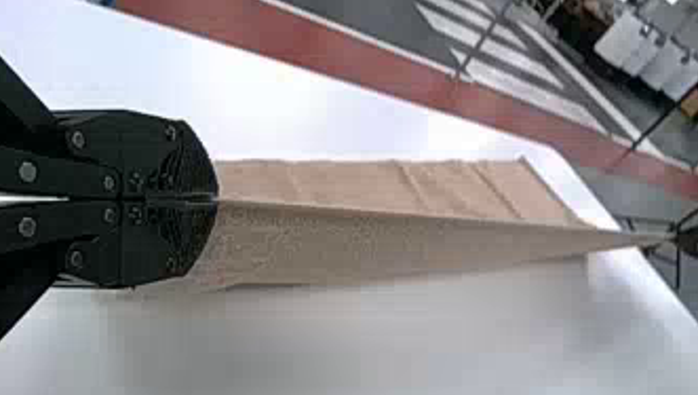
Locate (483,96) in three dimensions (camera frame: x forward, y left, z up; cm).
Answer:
(377.8, -113.3, 84.8)

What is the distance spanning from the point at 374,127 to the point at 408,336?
36.2cm

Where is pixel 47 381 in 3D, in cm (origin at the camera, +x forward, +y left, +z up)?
(28.4, 18.4, -11.2)

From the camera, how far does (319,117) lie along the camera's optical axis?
0.652m

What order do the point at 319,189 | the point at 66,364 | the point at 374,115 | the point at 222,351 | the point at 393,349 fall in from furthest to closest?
the point at 374,115, the point at 319,189, the point at 393,349, the point at 222,351, the point at 66,364

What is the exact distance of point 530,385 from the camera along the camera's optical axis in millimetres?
473

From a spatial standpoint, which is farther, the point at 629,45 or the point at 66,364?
the point at 629,45

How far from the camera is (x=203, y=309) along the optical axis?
0.365m

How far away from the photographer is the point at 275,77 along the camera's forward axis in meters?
0.668

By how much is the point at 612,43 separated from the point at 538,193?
692.4 cm

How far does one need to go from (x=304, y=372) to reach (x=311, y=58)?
259.4cm

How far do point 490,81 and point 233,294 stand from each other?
13.818 feet

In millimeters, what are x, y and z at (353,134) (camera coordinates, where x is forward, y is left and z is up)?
(667, -7, 92)

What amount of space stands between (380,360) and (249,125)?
315 millimetres

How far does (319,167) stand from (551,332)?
35.3 cm

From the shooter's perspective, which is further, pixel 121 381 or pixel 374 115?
pixel 374 115

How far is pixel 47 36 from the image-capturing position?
0.501 metres

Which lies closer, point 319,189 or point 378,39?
point 319,189

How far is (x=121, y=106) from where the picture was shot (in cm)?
48.7

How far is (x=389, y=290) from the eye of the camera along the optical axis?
476 millimetres

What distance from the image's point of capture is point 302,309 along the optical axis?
1.341 feet

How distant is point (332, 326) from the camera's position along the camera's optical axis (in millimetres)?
410

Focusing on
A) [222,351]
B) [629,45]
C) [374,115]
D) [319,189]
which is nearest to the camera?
[222,351]
